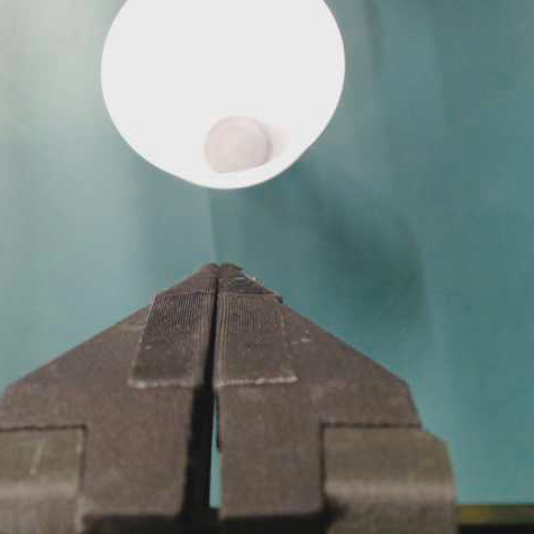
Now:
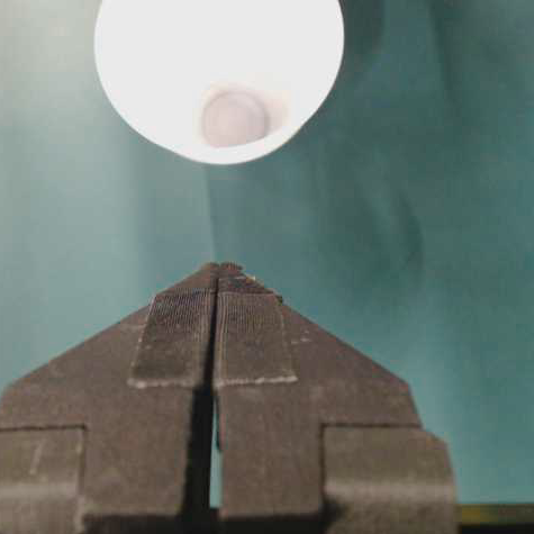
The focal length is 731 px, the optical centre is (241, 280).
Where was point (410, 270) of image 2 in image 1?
[409, 286]
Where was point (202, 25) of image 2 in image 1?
[207, 48]
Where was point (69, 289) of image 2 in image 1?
[74, 304]
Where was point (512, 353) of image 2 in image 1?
[508, 367]
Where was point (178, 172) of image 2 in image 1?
[181, 190]
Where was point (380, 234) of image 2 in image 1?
[379, 251]
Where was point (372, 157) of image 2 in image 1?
[371, 177]
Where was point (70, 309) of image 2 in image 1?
[75, 324]
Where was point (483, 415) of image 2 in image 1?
[481, 428]
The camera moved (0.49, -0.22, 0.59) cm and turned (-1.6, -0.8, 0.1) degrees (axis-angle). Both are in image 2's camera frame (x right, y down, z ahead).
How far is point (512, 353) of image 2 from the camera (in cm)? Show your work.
Same point in image 1: (508, 367)
Lens distortion: small
Corrected for the turn = (508, 367) rotated by (1.6, 0.8, -0.1) degrees = (519, 346)
Parallax in x = 519 − 512 = 7 px, too small to triangulate
Estimated depth ≈ 28.7 cm
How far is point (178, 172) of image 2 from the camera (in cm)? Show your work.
Same point in image 1: (181, 190)
Lens distortion: small
Corrected for the turn = (181, 190) rotated by (1.6, 0.8, -0.1) degrees = (191, 169)
Parallax in x = 191 − 178 = 13 px
Pixels from centre = 191 − 241 = -50 px
Depth = (focal length × move right − pixels from centre × move ahead) ÷ parallax = (731 × 0.49 − (-50) × 0.59) ÷ 13 = (358.19 − (-29.5)) ÷ 13 = 387.69 ÷ 13 = 29.8 cm
